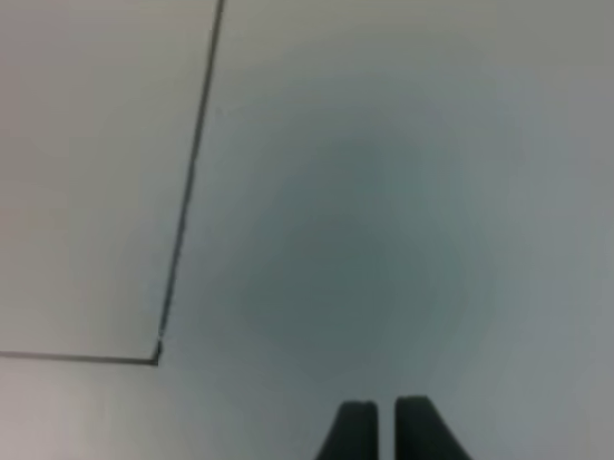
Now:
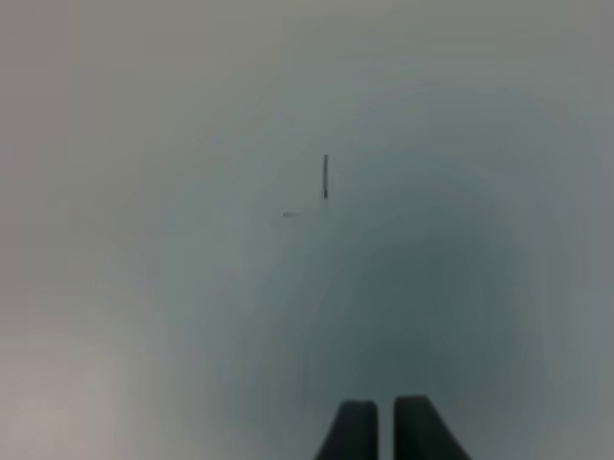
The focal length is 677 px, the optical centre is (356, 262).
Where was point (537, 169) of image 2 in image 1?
out of view
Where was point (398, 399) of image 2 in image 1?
on the gripper
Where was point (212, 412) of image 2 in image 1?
out of view
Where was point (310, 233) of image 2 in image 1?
out of view
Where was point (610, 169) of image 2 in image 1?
out of view
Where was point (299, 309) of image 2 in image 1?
out of view
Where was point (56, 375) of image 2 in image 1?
out of view
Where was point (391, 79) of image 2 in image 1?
out of view
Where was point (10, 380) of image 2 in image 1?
out of view
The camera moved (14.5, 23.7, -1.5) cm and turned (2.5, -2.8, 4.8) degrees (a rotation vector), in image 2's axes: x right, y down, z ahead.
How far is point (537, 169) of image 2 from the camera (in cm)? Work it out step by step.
Match in image 1: out of view, so can't triangulate
Estimated depth: about 34.5 cm
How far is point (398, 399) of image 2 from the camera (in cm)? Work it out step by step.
Match in image 1: it moves with the camera, so can't triangulate
Estimated depth: about 31.6 cm
